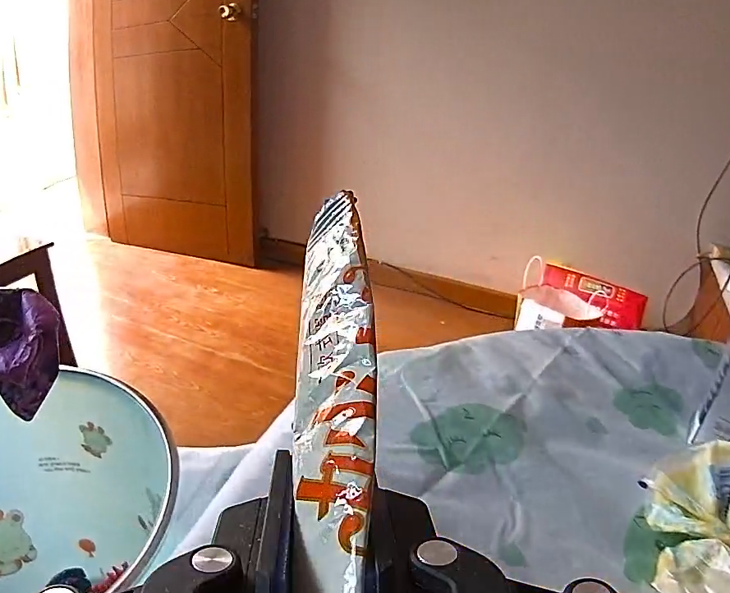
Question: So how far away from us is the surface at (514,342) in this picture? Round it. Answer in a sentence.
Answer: The surface at (514,342) is at a depth of 36 centimetres.

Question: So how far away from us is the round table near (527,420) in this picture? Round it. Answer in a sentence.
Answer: The round table near (527,420) is at a depth of 28 centimetres.

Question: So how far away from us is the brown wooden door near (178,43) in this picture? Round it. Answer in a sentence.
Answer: The brown wooden door near (178,43) is at a depth of 161 centimetres.

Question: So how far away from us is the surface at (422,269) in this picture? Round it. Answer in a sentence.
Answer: The surface at (422,269) is at a depth of 179 centimetres.

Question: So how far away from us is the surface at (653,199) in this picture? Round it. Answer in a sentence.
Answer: The surface at (653,199) is at a depth of 137 centimetres.

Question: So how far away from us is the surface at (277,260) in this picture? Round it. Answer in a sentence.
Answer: The surface at (277,260) is at a depth of 197 centimetres.

